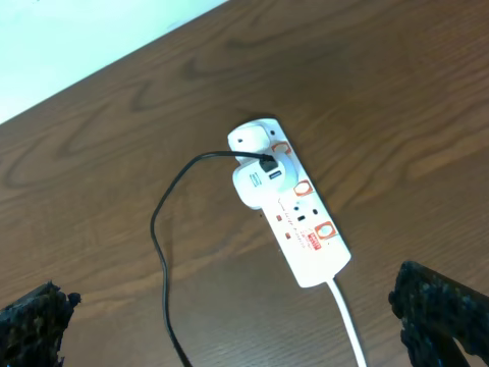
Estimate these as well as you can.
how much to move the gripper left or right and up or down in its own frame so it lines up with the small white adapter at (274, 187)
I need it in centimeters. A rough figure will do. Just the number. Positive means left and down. [-6, 8]
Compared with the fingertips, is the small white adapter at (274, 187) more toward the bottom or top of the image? top
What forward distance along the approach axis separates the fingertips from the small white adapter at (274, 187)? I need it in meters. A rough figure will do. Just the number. 0.26
